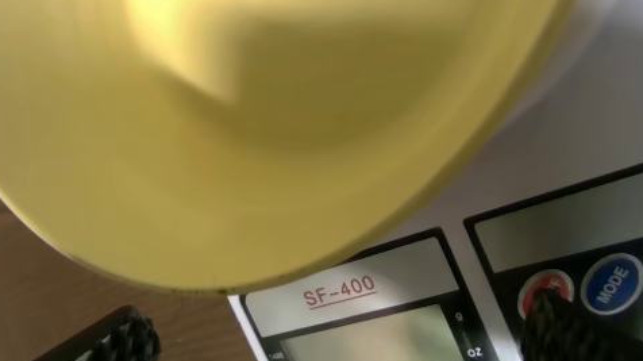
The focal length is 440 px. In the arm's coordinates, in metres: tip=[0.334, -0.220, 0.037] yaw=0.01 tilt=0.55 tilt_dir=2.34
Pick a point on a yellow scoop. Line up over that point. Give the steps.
Yellow scoop: pixel (222, 88)
Spot straight below the gripper: (370, 290)
Gap right in the image ≈ -0.033 m
Gap up in the image ≈ 0.053 m
Image right, in the arm's axes = (cos(yaw), sin(yaw)) = (cos(0.01), sin(0.01)) = (1.000, 0.010)
Image up, in the arm's axes = (-sin(yaw), cos(yaw)) = (-0.010, 1.000)
Move = gap right * image right + gap up * image up = -0.033 * (1.000, 0.010) + 0.053 * (-0.010, 1.000) = (-0.034, 0.053) m
Goal = tip + move = (0.334, -0.220) + (-0.034, 0.053) = (0.300, -0.167) m
Distance to move = sqrt((-0.034)^2 + 0.053^2) = 0.063 m
Lined up to begin with (within 0.02 m)? 0.063 >= 0.02, so no
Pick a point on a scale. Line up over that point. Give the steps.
Scale: pixel (604, 204)
Spot straight below the gripper: (370, 290)
Gap right in the image ≈ 0.054 m
Gap up in the image ≈ 0.027 m
Image right, in the arm's axes = (cos(yaw), sin(yaw)) = (cos(0.01), sin(0.01)) = (1.000, 0.010)
Image up, in the arm's axes = (-sin(yaw), cos(yaw)) = (-0.010, 1.000)
Move = gap right * image right + gap up * image up = 0.054 * (1.000, 0.010) + 0.027 * (-0.010, 1.000) = (0.054, 0.028) m
Goal = tip + move = (0.334, -0.220) + (0.054, 0.028) = (0.388, -0.192) m
Distance to move = sqrt(0.054^2 + 0.028^2) = 0.061 m
Lined up to begin with (within 0.02 m)? 0.061 >= 0.02, so no
